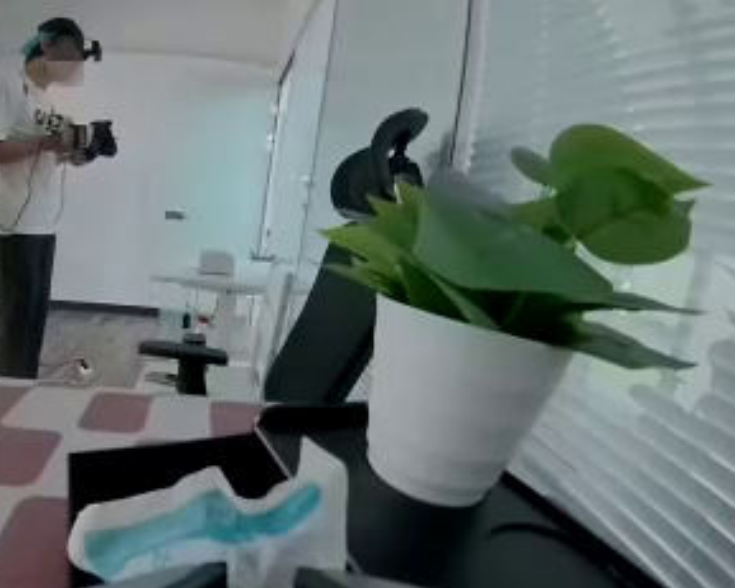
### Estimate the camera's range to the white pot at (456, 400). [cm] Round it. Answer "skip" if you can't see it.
18

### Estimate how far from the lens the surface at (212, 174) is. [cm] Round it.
332

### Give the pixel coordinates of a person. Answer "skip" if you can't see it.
(21, 207)

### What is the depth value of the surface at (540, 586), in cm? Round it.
15

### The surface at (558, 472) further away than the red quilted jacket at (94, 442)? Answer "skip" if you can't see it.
skip

